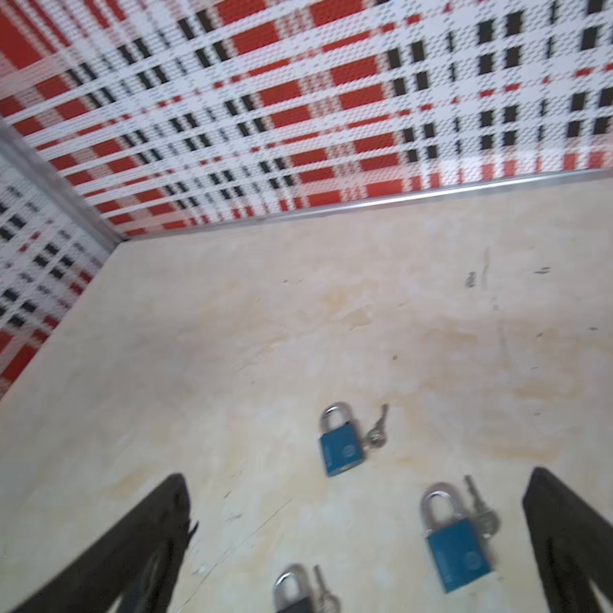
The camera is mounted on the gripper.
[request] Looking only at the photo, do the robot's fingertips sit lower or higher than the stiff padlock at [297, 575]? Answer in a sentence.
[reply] The robot's fingertips are higher in the photo.
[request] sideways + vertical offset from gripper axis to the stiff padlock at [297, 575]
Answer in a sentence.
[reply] To center the stiff padlock at [297, 575] on the tool axis, the gripper moves 4.5 centimeters to the left and 23.7 centimeters down.
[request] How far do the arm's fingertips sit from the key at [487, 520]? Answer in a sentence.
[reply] The distance separating the key at [487, 520] from the fingertips is 23.2 centimeters.
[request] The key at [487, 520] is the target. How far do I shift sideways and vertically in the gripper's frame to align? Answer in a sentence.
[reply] The alignment correction needed for the key at [487, 520] in the gripper's frame is 10.7 centimeters to the right and 17.7 centimeters down.
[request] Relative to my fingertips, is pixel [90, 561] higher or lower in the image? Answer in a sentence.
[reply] Pixel [90, 561] is lower in the image.
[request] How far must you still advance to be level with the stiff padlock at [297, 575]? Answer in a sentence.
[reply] Measured along the approach axis, the fingertips are short of the stiff padlock at [297, 575] by 9.9 centimeters.
